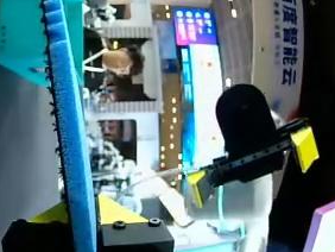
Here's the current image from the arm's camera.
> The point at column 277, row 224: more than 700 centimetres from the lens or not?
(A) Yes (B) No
B
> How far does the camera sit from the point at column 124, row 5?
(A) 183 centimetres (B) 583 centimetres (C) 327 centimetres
B
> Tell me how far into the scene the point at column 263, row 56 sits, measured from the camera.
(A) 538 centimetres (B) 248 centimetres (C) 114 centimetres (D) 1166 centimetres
A
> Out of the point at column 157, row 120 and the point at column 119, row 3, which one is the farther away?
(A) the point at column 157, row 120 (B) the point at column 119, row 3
A
